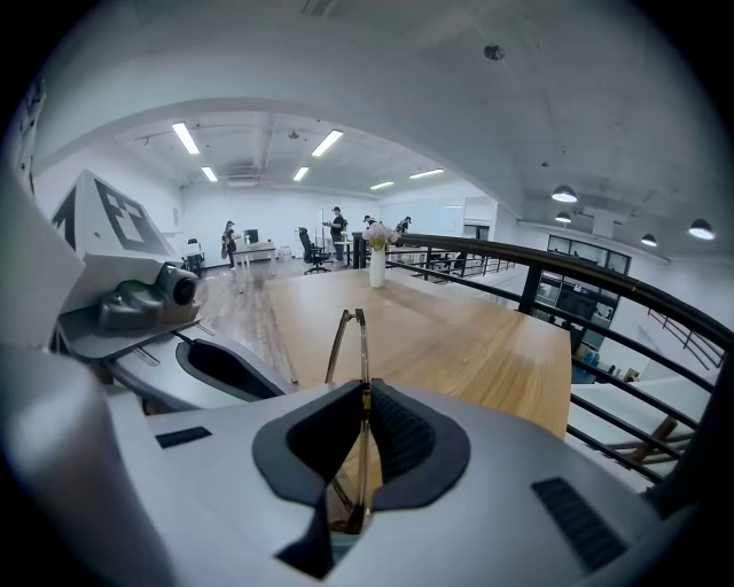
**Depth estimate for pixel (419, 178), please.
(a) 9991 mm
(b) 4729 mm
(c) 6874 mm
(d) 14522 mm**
b

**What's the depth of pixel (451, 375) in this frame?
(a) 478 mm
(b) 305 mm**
b

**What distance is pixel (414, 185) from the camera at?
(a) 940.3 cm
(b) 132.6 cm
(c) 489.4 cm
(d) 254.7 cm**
c

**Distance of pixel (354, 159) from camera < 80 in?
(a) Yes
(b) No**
b

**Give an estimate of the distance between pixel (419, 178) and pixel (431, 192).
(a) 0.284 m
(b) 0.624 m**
b

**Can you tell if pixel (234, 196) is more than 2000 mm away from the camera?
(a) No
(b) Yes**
b

